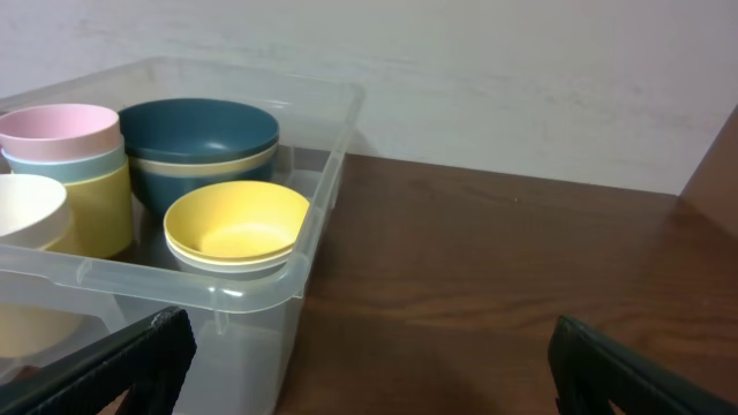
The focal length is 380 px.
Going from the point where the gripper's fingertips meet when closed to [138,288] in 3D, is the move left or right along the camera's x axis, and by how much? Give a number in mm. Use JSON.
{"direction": "left", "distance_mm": 98}

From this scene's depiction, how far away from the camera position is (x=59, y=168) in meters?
0.256

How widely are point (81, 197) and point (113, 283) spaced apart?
0.498ft

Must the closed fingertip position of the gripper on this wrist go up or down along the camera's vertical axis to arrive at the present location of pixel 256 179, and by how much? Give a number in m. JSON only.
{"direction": "up", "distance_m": 0.061}

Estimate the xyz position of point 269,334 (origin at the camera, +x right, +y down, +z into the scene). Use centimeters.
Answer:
(-4.9, 6.5, 18.9)

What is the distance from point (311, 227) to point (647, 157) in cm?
65.6

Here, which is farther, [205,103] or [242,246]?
[205,103]

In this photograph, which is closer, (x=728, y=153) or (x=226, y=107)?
(x=226, y=107)

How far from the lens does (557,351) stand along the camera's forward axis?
9.1 cm

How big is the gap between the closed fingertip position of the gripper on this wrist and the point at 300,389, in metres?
0.196

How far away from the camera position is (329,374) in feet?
0.895

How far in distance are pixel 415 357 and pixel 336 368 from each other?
0.064 m

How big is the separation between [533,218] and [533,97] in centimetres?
19.5

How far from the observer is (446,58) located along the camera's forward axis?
1.786 feet

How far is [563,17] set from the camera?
51.7 cm

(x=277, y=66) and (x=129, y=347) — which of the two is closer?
(x=129, y=347)

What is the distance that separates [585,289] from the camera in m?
0.391

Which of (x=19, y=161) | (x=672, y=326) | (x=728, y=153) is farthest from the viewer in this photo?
(x=728, y=153)

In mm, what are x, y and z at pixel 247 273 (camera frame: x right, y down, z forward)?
(-84, 48, 265)

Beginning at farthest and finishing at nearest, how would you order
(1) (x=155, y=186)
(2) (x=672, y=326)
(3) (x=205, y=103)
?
(3) (x=205, y=103) → (2) (x=672, y=326) → (1) (x=155, y=186)

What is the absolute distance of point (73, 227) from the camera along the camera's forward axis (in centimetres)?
24.4

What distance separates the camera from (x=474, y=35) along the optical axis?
528 millimetres

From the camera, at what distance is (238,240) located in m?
0.338

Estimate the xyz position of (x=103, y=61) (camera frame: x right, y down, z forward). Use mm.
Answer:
(-377, -207, 532)

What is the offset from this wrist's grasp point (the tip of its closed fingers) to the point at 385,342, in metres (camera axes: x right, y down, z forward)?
(0.016, 0.076, 0.209)

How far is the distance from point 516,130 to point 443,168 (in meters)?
0.129

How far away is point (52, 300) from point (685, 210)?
0.788 metres
